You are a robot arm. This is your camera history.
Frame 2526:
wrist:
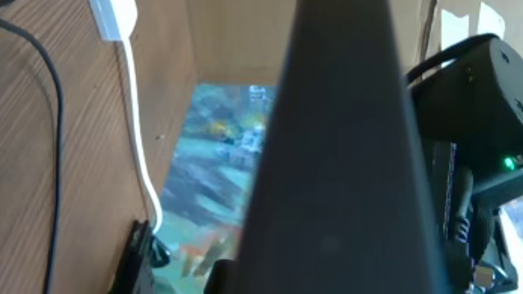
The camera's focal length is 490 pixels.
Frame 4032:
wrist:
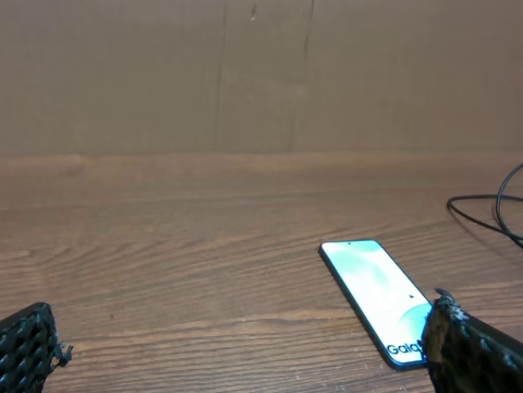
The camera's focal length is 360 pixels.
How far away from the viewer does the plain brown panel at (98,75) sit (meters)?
Roughly 0.517 metres
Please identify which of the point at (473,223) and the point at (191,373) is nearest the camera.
The point at (191,373)
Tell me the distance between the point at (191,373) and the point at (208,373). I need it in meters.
Roughly 0.013 metres
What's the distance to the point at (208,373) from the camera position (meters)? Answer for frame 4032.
Roughly 0.262 metres
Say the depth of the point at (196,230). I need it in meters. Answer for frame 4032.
Roughly 0.417 metres
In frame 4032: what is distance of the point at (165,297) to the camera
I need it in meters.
Roughly 0.319 metres
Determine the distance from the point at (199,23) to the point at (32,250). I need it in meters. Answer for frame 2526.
Roughly 0.586 metres
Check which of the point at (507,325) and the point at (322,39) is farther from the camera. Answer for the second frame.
The point at (322,39)
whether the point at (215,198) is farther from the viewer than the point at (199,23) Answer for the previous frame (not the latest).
Yes
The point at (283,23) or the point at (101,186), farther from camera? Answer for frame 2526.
The point at (283,23)
